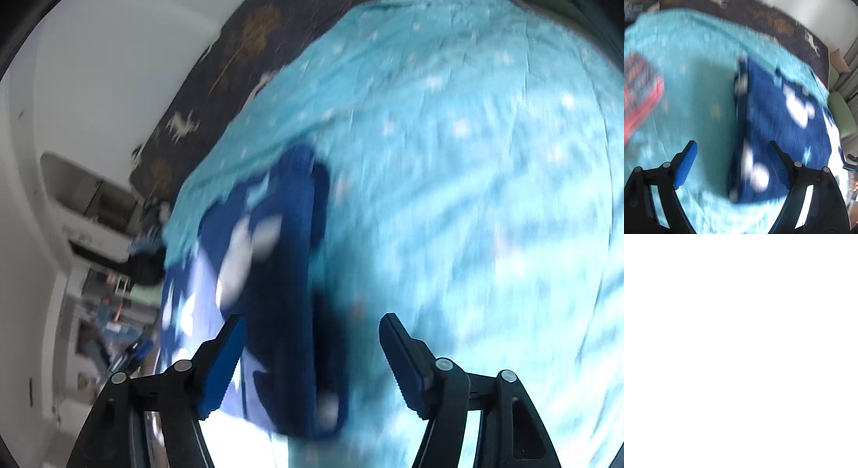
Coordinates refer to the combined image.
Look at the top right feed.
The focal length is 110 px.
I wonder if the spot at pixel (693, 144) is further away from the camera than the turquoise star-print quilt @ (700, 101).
No

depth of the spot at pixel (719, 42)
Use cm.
42.8 cm

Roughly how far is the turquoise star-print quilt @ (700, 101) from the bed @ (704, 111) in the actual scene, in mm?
24 mm

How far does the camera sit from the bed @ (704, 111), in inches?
6.7 in

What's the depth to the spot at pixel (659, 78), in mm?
160 mm

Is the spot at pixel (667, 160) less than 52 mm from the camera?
No

